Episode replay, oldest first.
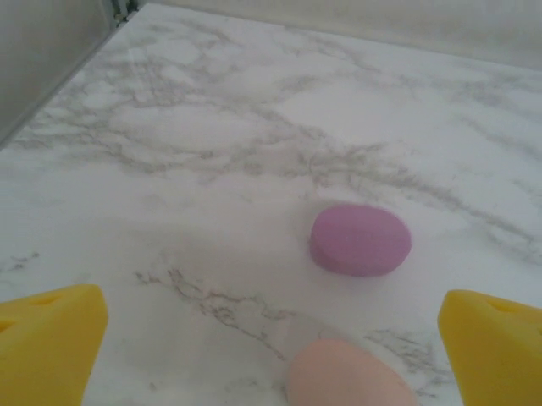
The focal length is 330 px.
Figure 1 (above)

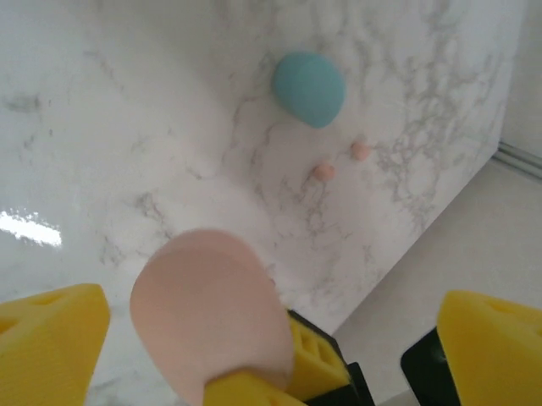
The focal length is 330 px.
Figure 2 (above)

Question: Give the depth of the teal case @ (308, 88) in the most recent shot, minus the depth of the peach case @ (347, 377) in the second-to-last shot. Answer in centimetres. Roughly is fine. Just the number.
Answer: 7

